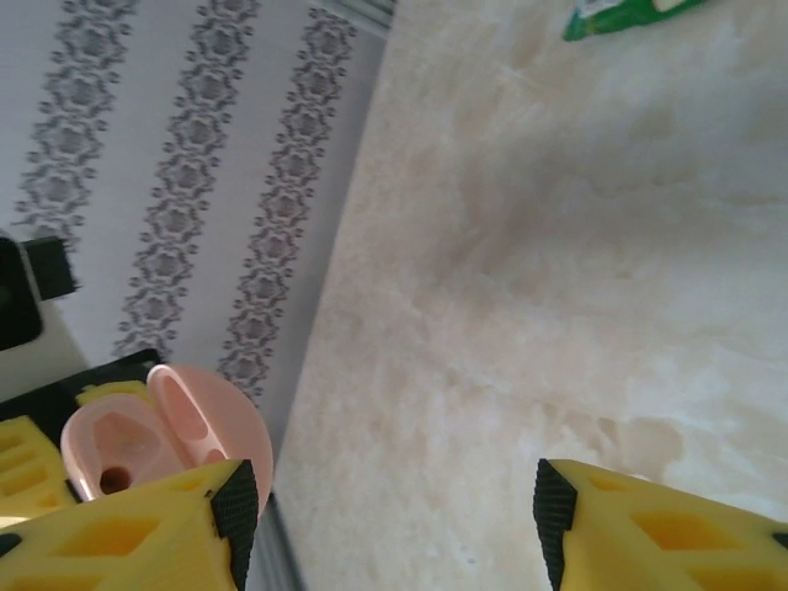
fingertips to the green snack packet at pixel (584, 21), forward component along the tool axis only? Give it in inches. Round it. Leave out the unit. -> 9
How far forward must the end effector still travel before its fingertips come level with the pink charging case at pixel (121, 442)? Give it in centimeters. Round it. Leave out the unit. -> 3
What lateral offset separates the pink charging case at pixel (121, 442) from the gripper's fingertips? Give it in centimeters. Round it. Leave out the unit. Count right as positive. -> -7
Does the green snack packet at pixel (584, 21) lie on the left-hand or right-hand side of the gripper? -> right
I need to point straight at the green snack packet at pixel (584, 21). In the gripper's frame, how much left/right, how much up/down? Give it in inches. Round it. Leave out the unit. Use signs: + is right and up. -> 4, 4
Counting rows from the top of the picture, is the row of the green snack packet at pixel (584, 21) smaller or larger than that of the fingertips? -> smaller
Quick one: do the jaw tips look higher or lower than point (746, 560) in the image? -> higher
